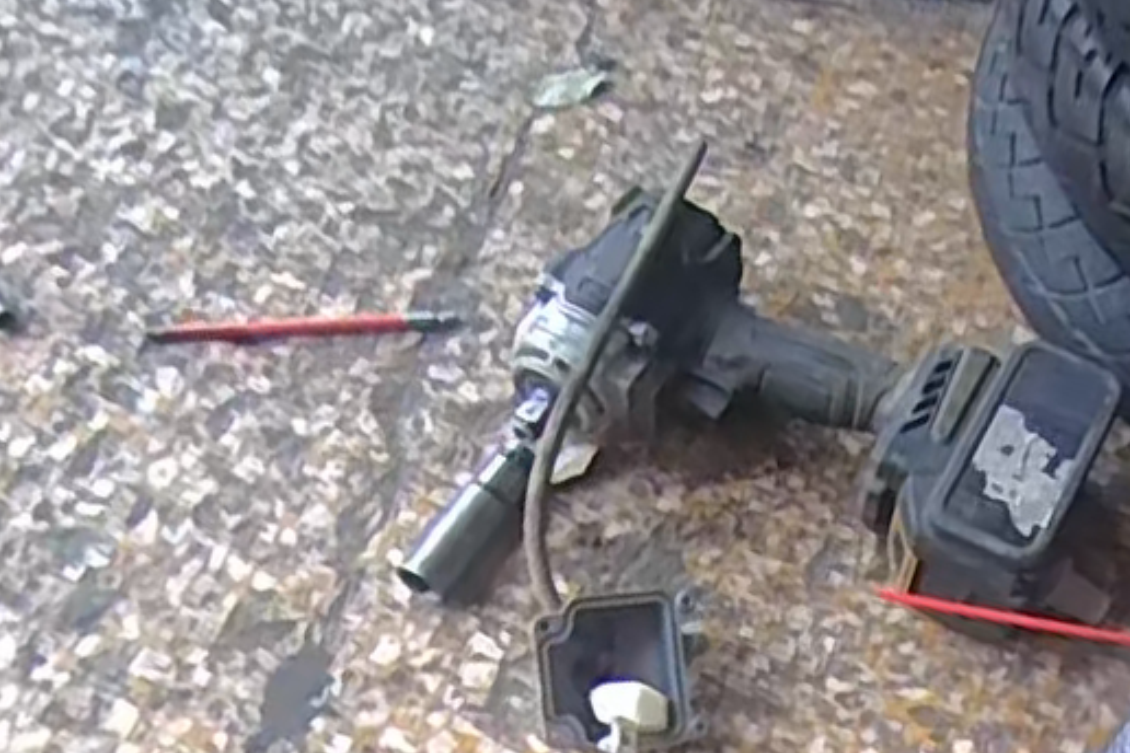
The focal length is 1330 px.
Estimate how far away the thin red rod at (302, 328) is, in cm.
63.6
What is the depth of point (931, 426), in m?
0.527
